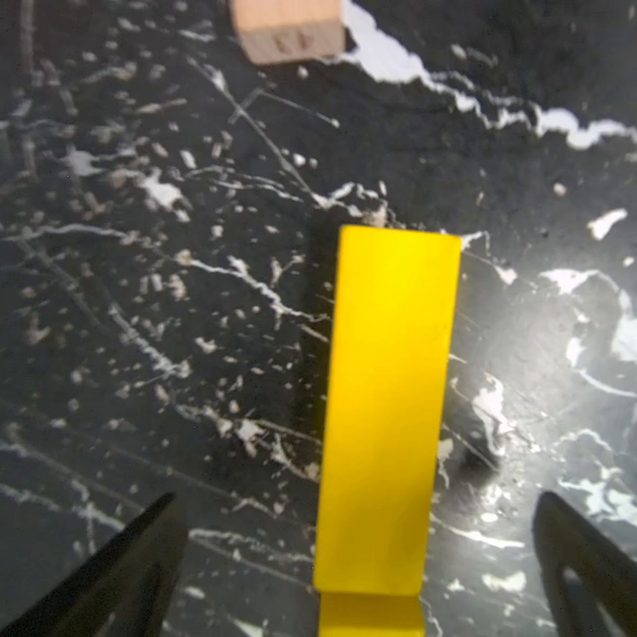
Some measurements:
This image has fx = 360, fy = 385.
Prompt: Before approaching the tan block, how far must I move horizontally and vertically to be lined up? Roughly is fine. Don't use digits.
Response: Left: seventeen millimetres / up: one hundred four millimetres.

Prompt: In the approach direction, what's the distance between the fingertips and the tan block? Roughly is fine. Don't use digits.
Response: Forty millimetres.

